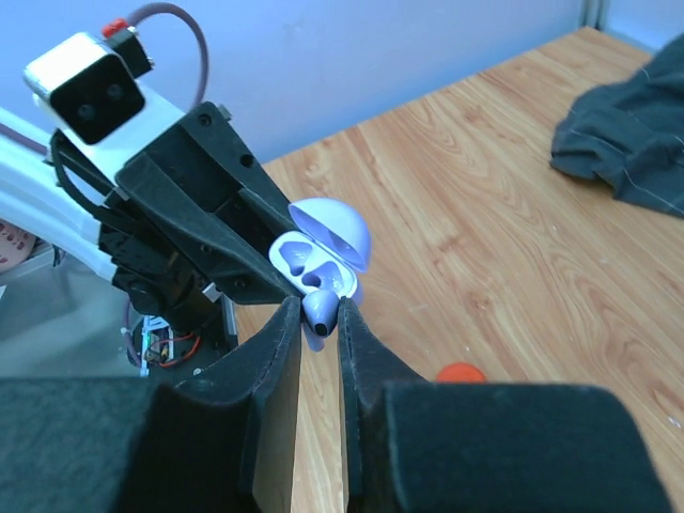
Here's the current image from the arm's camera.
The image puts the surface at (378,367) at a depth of 0.085 m.
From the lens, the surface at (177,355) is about 0.504 m away.
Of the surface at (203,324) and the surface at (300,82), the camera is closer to the surface at (203,324).
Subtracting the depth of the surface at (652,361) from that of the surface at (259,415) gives -0.302 m.
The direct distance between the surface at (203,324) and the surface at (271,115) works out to 0.382 m.
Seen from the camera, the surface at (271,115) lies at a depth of 0.707 m.
